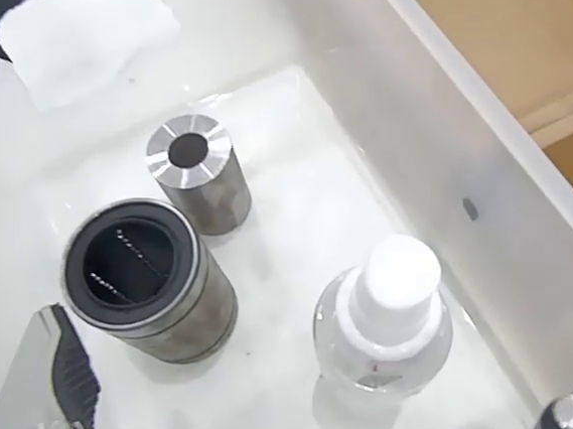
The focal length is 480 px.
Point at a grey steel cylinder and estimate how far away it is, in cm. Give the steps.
Location: (192, 159)
Opposite edges: (168, 122), (237, 225)
Apparent size = √((237 − 168)² + (225 − 122)²) = 124 px
Real size ≈ 5.8 cm
Distance = focal length × real size / apparent size = 480 × 5.8 / 124 = 22.5 cm
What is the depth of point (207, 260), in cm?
18.6
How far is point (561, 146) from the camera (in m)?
0.19
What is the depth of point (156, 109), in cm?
26.8
